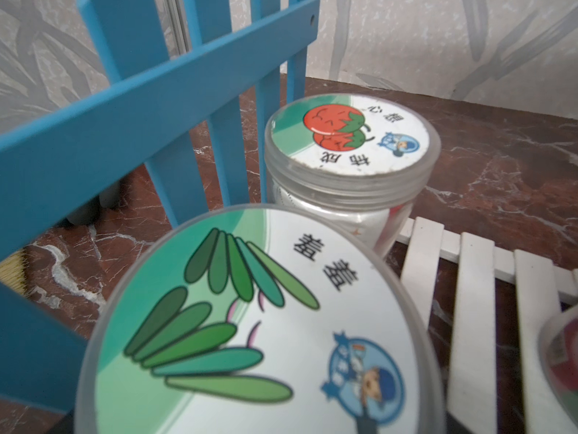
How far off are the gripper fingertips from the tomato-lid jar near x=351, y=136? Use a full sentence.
The separation between the fingertips and the tomato-lid jar near x=351, y=136 measures 102 mm.
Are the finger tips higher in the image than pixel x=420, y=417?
Yes.
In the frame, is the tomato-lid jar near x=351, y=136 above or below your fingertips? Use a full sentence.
The tomato-lid jar near x=351, y=136 appears above the fingertips in the frame.
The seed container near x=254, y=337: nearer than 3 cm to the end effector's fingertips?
No
